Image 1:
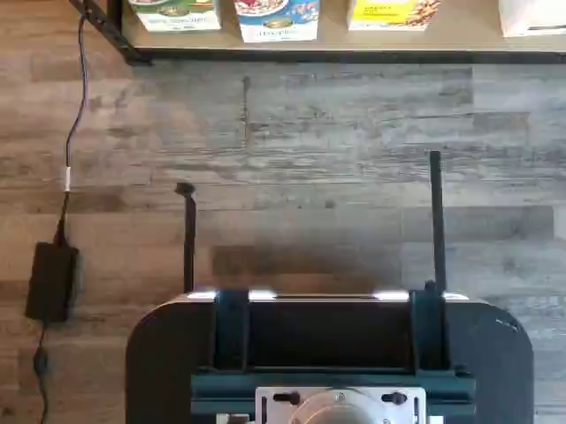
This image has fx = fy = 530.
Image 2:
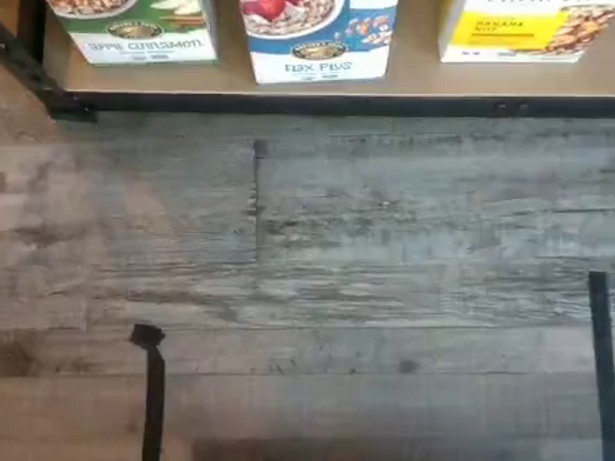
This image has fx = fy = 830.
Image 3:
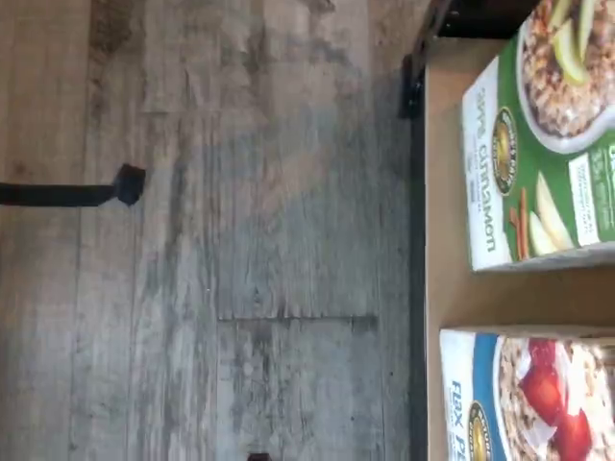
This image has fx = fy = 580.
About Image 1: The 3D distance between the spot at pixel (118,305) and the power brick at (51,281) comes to 13.2 centimeters.
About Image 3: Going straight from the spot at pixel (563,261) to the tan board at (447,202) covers 11.8 centimeters.
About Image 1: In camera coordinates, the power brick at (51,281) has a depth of 100.9 centimeters.
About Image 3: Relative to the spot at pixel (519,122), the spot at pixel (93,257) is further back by 17.9 centimeters.
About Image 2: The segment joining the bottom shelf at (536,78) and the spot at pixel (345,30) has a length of 22.0 centimeters.
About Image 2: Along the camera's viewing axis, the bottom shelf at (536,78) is 81.5 centimeters out.
